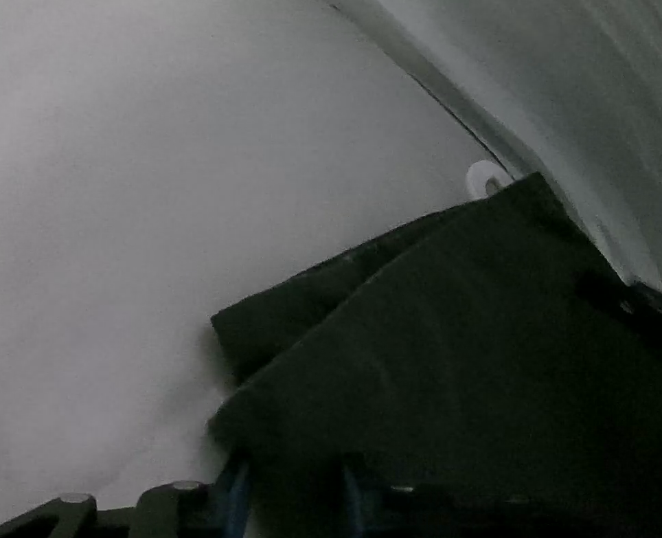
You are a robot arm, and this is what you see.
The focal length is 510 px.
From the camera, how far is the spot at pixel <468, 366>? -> 17.7 centimeters
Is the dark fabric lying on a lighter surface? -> Yes, the dark fabric rests on a pale surface.
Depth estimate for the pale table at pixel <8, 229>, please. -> 13.5 centimeters
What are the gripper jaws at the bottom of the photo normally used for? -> They are used for grasping and holding objects.
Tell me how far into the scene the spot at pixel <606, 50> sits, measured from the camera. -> 27.5 centimeters
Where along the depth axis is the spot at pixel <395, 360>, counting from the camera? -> 16.1 centimeters
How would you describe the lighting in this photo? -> Dim and grainy
